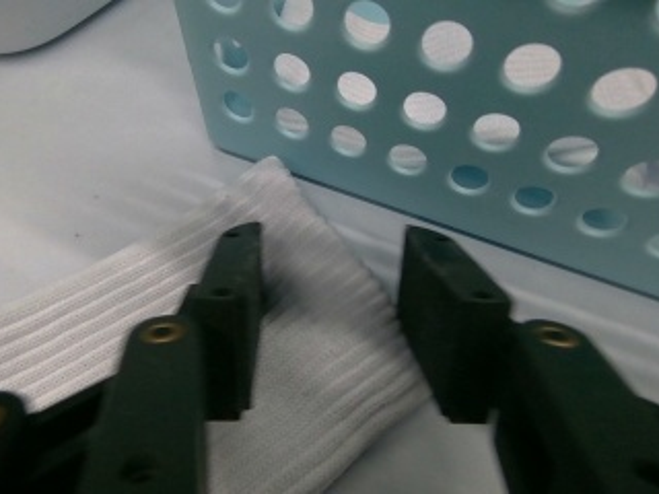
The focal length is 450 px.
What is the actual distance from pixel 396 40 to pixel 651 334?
0.094 meters

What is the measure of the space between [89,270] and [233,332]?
0.203 feet

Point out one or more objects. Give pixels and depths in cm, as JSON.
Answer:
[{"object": "basket wall", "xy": [478, 101], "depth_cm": 8.7}, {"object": "ribbed fabric", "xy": [328, 287], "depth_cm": 10.0}]

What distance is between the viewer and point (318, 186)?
0.127m

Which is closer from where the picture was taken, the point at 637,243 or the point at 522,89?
the point at 522,89

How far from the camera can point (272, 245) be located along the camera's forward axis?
0.335ft

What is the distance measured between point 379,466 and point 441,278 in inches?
1.72

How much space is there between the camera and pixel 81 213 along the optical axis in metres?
0.118

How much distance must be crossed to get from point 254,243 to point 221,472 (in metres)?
0.044

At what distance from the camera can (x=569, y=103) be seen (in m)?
0.082

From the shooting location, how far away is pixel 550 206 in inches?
4.07

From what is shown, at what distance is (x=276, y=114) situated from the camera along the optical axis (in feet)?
0.358

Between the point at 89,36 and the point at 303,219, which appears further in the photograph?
the point at 89,36

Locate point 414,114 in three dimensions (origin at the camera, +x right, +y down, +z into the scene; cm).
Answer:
(1.8, -2.9, 9.9)

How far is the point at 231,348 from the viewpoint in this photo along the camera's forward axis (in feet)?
0.222

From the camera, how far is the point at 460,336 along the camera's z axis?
72 mm

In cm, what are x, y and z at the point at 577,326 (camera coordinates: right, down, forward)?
(6.0, 1.9, 11.4)

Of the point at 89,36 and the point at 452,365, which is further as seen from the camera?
the point at 89,36
